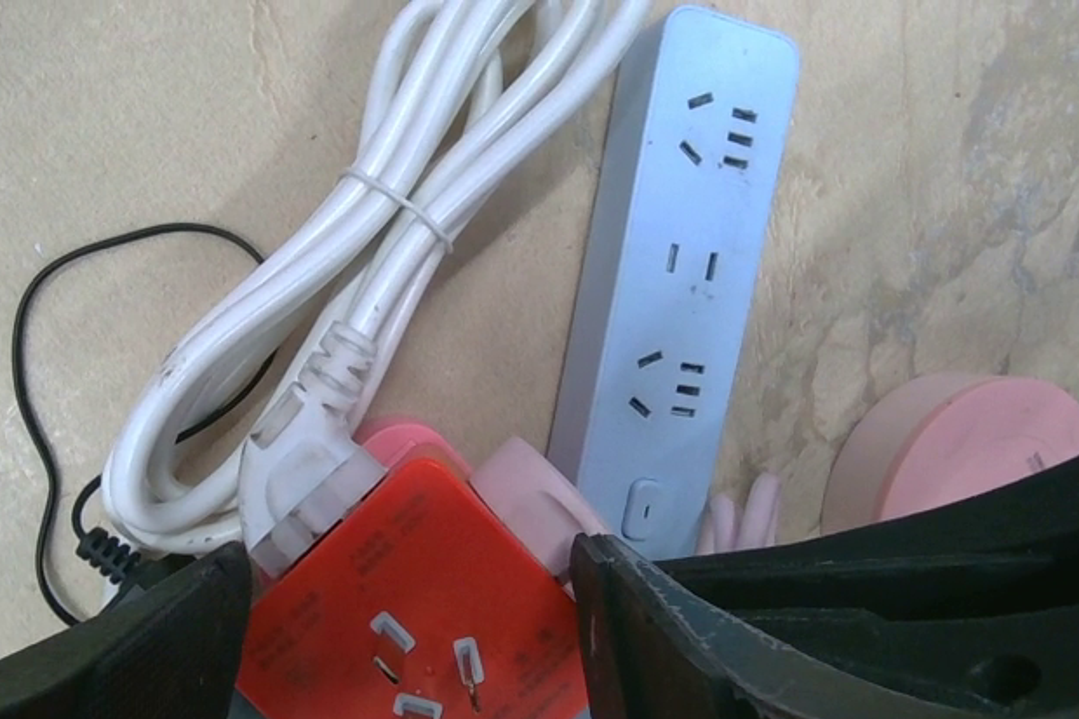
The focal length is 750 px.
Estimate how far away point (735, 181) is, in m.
0.207
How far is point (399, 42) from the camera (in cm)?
18.6
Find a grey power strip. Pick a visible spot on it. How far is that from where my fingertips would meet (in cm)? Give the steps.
Where the fingertips would meet: pixel (422, 547), depth ≈ 14.8 cm
Grey power strip: pixel (709, 70), depth ≈ 20.0 cm
Ahead = object depth - fingertip depth = 20.0 - 14.8 = 5.2 cm
Right of the fingertips ≈ 7.4 cm
Down from the fingertips ≈ -11.9 cm
Straight-line distance = sqrt(ahead^2 + right^2 + down^2) = sqrt(5.2^2 + 7.4^2 + (-11.9)^2) = 14.9 cm
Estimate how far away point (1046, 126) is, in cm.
26.4
